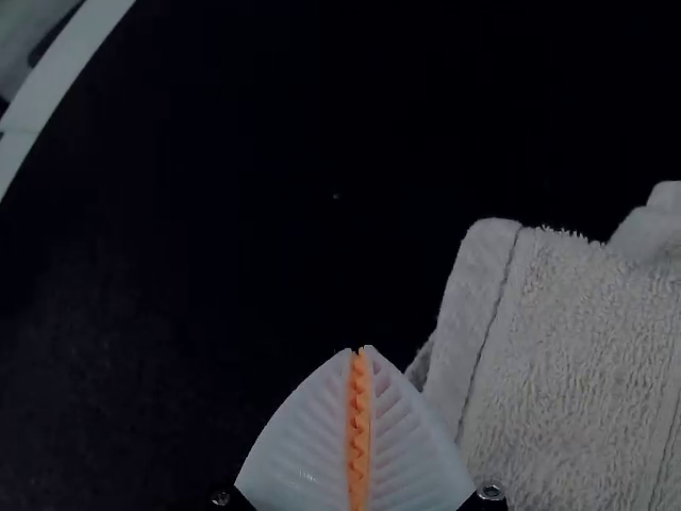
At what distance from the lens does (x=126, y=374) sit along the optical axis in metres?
0.248

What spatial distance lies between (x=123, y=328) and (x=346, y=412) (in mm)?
179

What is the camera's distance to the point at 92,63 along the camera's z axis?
41.8 cm

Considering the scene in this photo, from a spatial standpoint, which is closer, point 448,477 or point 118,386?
point 448,477

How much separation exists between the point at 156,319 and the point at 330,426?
0.161 m

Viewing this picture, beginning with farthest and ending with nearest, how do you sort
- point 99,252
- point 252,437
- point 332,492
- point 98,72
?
point 98,72
point 99,252
point 252,437
point 332,492

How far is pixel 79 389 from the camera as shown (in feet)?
0.850

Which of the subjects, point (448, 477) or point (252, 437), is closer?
point (448, 477)

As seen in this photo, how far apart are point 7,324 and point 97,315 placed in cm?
10.1

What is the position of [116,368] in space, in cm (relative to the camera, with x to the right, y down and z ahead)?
(-10.8, 4.8, 25.2)

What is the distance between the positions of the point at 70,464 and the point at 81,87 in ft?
0.986

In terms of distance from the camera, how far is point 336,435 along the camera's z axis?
0.370ft

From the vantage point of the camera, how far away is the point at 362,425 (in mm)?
114

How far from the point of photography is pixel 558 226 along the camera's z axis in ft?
0.619

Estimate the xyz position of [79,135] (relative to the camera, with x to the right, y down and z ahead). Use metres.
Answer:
(-0.190, -0.093, 0.367)

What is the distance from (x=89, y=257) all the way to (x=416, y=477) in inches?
9.86

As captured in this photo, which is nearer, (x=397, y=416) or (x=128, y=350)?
(x=397, y=416)

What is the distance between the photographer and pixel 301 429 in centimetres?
11.4

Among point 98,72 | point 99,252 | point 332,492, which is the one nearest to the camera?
point 332,492

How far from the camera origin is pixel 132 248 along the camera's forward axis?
282 millimetres

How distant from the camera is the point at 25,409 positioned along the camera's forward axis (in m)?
0.275

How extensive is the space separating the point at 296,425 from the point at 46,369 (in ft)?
0.742

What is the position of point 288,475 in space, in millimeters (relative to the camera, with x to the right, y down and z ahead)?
(-11, 40, 107)
